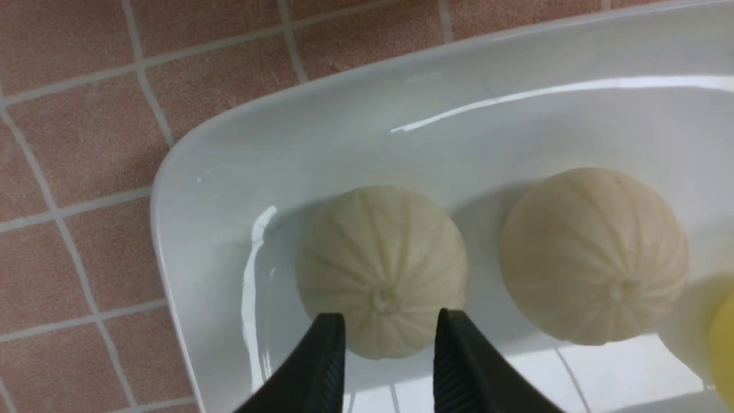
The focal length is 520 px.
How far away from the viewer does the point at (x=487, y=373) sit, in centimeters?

8.7cm

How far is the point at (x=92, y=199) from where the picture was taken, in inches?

7.0in

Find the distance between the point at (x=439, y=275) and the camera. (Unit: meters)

0.138m

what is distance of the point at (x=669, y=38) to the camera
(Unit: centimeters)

15.7cm

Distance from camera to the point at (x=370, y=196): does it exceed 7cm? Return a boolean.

True

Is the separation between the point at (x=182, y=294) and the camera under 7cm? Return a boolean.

False

